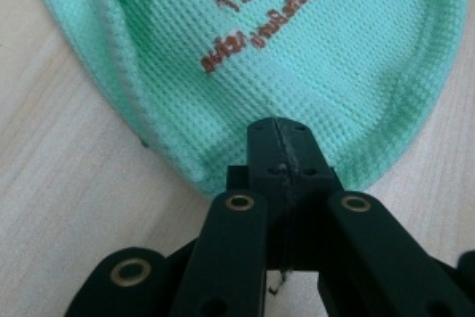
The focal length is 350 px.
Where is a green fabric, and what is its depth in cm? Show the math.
Location: (345, 74)
Opposite edges: (86, 65), (450, 65)
Span in pixels = 450 - 86 = 364 px
Actual span ≈ 11.7 cm
Distance from the camera = focal length * actual span / span in pixels = 350 * 11.7 / 364 = 11.2 cm
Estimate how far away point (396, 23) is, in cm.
11.9
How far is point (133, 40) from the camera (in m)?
0.10
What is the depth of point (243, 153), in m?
0.09
